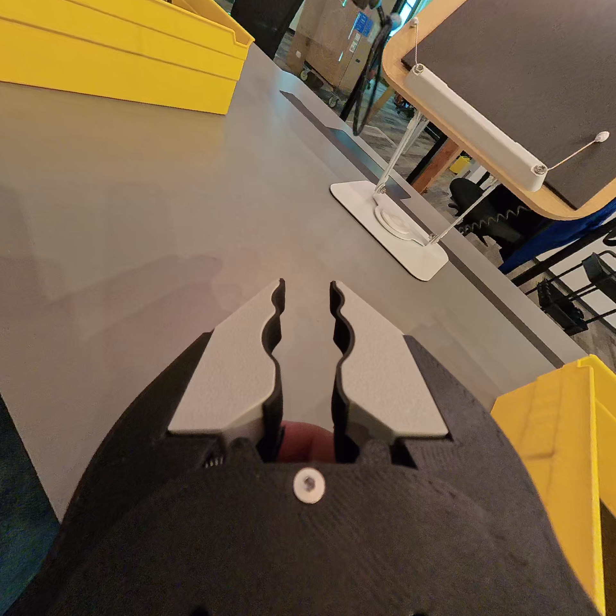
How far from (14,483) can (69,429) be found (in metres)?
0.054

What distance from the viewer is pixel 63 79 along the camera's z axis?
0.874 feet

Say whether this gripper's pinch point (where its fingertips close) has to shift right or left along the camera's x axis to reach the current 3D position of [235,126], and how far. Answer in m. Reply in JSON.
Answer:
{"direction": "left", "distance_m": 0.115}

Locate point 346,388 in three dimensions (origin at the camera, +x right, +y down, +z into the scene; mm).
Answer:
(11, 23, 74)

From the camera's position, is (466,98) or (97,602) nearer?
(97,602)

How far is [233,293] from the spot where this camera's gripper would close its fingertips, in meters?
0.102

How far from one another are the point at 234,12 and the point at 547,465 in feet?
5.664

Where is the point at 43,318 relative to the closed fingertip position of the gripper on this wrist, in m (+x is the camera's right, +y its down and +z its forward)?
(-0.160, 0.021, 0.003)

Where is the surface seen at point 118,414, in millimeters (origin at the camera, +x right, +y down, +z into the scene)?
(-108, 61, 147)

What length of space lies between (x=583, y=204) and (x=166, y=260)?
444 mm

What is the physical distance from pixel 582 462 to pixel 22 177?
0.432 metres

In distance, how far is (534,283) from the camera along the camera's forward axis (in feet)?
10.093

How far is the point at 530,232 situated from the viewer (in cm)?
159.1

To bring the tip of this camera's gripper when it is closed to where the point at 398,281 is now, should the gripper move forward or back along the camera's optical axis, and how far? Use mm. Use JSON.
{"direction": "forward", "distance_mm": 215}

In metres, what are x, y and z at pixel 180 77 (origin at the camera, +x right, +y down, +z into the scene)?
(-0.162, -0.293, 0.329)

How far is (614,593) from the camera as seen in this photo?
0.711ft

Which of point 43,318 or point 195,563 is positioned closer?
point 195,563

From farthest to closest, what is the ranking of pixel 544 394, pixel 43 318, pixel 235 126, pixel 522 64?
pixel 235 126 > pixel 522 64 > pixel 544 394 > pixel 43 318

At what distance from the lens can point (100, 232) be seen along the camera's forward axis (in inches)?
8.03

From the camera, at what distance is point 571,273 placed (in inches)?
134.80

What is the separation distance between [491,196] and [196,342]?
7.756 feet

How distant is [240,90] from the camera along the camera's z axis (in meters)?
0.501

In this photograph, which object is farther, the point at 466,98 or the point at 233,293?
the point at 466,98

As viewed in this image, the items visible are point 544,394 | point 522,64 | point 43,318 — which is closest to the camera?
point 43,318

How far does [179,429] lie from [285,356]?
15.5 centimetres

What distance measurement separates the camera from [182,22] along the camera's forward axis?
0.284m

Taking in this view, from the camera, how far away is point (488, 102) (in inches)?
12.39
